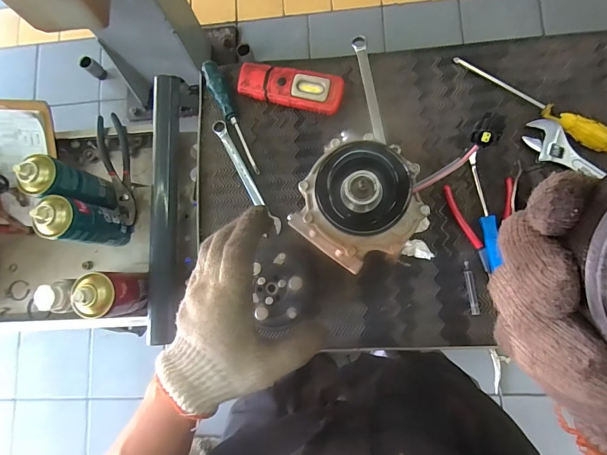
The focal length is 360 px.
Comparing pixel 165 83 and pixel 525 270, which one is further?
pixel 165 83

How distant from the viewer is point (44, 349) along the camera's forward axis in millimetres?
1417

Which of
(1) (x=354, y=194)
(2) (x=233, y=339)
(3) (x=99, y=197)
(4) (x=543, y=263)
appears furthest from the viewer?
(3) (x=99, y=197)

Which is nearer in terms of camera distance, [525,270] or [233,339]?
[525,270]

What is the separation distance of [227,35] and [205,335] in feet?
4.95

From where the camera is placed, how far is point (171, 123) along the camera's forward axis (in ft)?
2.04

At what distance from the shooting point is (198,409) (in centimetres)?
28.8

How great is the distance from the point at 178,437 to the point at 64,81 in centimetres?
177.6

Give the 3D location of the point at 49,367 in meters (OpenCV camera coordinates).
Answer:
(-1.010, 0.555, 1.438)

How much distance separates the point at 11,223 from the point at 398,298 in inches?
27.96

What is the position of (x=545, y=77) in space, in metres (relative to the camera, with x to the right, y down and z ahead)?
(0.362, -0.224, 0.541)

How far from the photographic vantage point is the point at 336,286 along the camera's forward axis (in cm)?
53.0

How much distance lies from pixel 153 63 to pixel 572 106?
1.24 meters

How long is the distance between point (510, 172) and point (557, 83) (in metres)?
0.15

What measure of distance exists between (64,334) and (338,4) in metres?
1.69

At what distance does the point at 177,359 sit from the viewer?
0.30 m

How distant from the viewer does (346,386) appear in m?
0.42

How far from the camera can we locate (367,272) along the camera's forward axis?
526 mm

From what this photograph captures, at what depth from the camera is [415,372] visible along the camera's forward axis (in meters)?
0.42

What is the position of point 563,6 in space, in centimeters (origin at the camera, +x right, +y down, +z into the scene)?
(99.0, -84.1, 137.7)

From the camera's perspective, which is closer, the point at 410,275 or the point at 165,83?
the point at 410,275

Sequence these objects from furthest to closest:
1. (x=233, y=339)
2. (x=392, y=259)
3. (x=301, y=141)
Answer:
(x=301, y=141) > (x=392, y=259) > (x=233, y=339)

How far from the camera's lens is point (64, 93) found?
1581 mm
